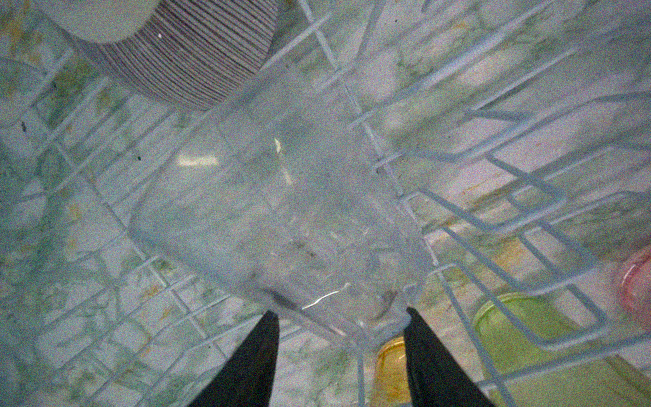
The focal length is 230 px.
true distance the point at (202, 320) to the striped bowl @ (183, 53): 8.5 inches
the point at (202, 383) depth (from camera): 9.3 inches
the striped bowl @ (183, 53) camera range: 3.8 inches
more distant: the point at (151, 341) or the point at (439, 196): the point at (151, 341)
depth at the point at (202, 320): 8.4 inches
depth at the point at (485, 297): 6.9 inches
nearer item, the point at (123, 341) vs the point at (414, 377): the point at (414, 377)
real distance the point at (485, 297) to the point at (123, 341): 13.6 inches
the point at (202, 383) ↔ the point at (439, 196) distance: 11.4 inches
